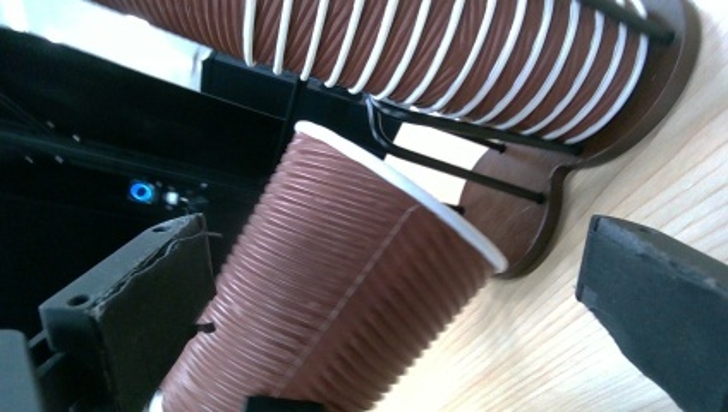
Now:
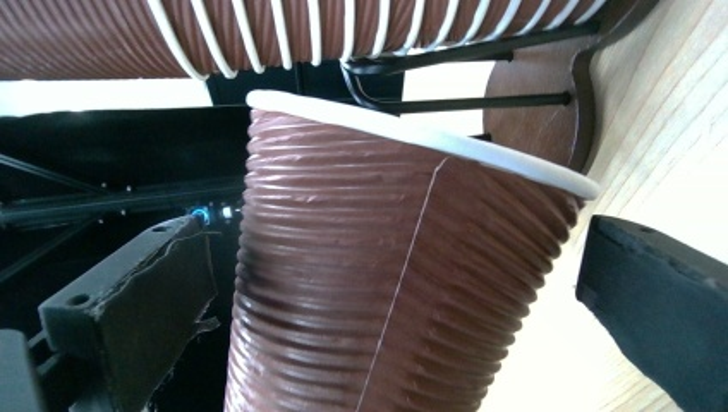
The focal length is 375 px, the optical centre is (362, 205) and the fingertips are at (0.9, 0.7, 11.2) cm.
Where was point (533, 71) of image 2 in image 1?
[518, 167]
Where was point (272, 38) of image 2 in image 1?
[332, 57]
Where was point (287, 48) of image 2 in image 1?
[339, 70]
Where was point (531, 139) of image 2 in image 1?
[499, 224]
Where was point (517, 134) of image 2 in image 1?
[488, 216]
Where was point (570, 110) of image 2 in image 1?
[541, 209]
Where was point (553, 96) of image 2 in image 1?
[530, 193]
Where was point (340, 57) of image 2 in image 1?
[376, 95]
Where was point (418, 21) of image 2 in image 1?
[452, 92]
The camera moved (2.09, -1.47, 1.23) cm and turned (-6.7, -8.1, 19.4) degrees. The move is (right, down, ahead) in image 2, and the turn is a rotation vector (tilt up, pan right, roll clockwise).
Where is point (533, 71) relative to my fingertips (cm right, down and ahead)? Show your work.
Same point in image 1: (518, 167)
Lens distortion: small
With the camera's turn undone = (518, 167) rotated by (6.7, 8.1, -19.4) degrees = (557, 54)
Shift in x = 557 - 533 = 24 px
Pixels from centre = 557 - 362 = 195 px
Depth = (focal length · move right - pixels from centre · move ahead) / shift = (375 · 2.09 - 195 · 1.23) / 24 = (783.75 - 239.85) / 24 = 543.9 / 24 = 22.7 cm
Right of the camera = (x - centre x) · depth / focal length = (533 - 362) · 22.7 / 375 = 10.4 cm
Down from the camera = (y - centre y) · depth / focal length = (71 - 205) · 22.7 / 375 = -8.1 cm
Offset = (right, down, depth) - fingertips = (10.4, -8.1, 22.7) - (0.9, 0.7, 11.2) = (9.5, -8.8, 11.5) cm
Would the fingertips close on that exact spot? no
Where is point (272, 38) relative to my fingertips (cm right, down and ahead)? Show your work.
Same point in image 1: (332, 57)
Lens distortion: small
With the camera's turn undone = (332, 57) rotated by (6.7, 8.1, -19.4) degrees = (327, 17)
Shift in x = 327 - 272 = 55 px
Pixels from centre = 327 - 362 = -35 px
Depth = (focal length · move right - pixels from centre · move ahead) / shift = (375 · 2.09 - (-35) · 1.23) / 55 = (783.75 - (-43.05)) / 55 = 826.8 / 55 = 15.0 cm
Right of the camera = (x - centre x) · depth / focal length = (272 - 362) · 15.0 / 375 = -3.6 cm
Down from the camera = (y - centre y) · depth / focal length = (38 - 205) · 15.0 / 375 = -6.7 cm
Offset = (right, down, depth) - fingertips = (-3.6, -6.7, 15.0) - (0.9, 0.7, 11.2) = (-4.5, -7.4, 3.8) cm
Would the fingertips close on that exact spot? no
